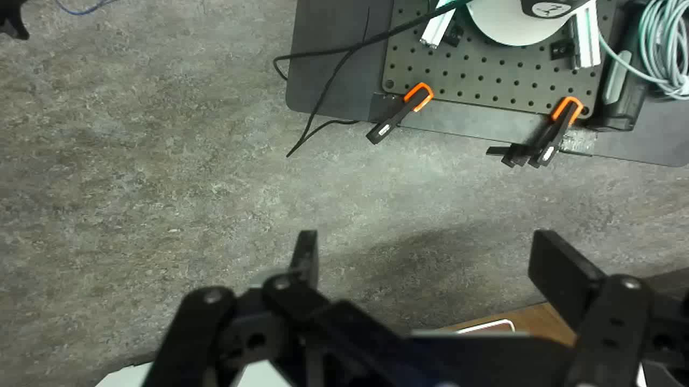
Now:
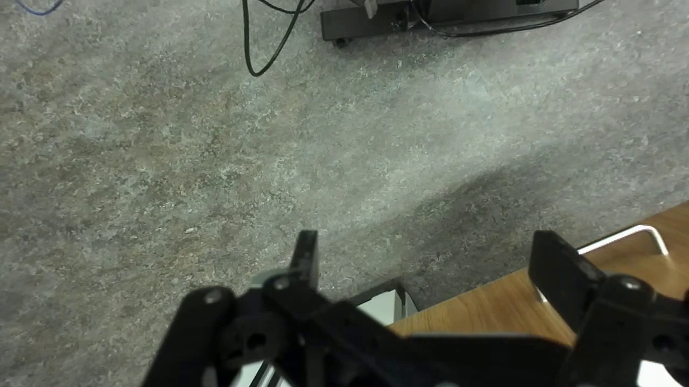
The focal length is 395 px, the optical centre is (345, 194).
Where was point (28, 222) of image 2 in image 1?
[15, 195]
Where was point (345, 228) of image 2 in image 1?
hidden
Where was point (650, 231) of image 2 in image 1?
[505, 323]
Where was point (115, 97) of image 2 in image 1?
[129, 102]
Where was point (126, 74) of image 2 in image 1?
[144, 85]
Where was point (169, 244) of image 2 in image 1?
[151, 239]
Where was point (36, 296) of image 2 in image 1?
[6, 263]
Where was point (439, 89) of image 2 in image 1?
[407, 159]
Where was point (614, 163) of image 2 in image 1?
[523, 242]
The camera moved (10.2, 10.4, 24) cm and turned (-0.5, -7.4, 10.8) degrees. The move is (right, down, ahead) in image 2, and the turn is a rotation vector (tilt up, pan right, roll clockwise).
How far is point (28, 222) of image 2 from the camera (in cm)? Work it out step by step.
In image 1: (15, 195)
Lens distortion: small
Corrected for the turn = (15, 195) rotated by (0.5, 7.4, -10.8) degrees = (98, 243)
Parallax in x = 98 - 28 = 70 px
Pixels from centre = 98 - 345 = -247 px
Depth = (focal length * move right - pixels from centre * move ahead) / parallax = (395 * 10.2 - (-247) * 24) / 70 = (4029 - (-5928)) / 70 = 9957 / 70 = 142.2 cm
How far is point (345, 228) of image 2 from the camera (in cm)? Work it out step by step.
In image 1: hidden, so can't triangulate
Estimated depth ≈ 120.8 cm
